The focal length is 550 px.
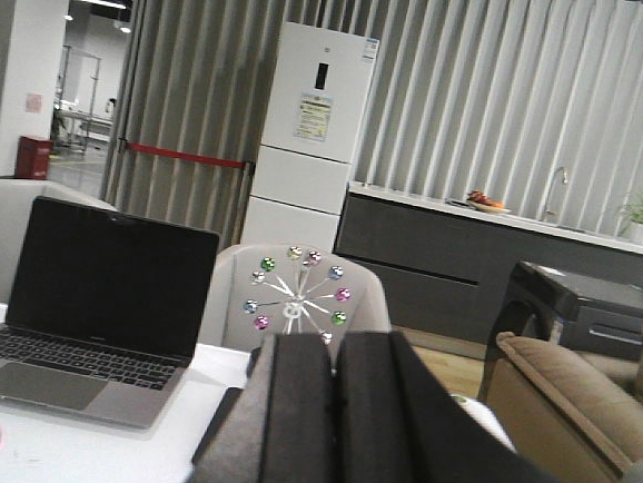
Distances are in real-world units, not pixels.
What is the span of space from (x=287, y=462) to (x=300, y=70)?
3.355 meters

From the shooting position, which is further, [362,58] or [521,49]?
[521,49]

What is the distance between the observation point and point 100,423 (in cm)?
67.4

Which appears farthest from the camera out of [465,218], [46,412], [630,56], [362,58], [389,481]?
[630,56]

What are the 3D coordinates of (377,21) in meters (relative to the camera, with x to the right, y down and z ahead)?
(0.402, -1.571, 3.887)

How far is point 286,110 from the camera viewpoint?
10.854ft

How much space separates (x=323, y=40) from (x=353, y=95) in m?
0.363

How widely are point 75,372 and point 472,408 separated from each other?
62.6 centimetres

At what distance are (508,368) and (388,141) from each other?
8.479 ft

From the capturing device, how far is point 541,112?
3.876m

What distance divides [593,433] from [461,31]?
128.33 inches

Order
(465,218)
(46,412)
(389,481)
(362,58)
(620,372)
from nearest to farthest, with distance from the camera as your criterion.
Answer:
(389,481)
(46,412)
(620,372)
(362,58)
(465,218)

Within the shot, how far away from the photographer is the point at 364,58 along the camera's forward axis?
322.3 centimetres

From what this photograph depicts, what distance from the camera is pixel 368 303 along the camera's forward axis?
3.648 ft

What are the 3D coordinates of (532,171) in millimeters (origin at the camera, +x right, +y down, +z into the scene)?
(1516, -501, 3936)

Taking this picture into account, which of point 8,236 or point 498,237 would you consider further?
point 498,237

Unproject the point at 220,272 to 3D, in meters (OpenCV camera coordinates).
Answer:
(-0.205, 0.062, 1.120)

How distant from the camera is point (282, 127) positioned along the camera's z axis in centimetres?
332.9

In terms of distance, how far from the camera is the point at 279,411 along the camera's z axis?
0.089m

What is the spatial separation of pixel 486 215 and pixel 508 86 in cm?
107.0

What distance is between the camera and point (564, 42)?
3.795m

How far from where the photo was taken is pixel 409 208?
3454 millimetres

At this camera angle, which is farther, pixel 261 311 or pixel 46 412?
pixel 261 311
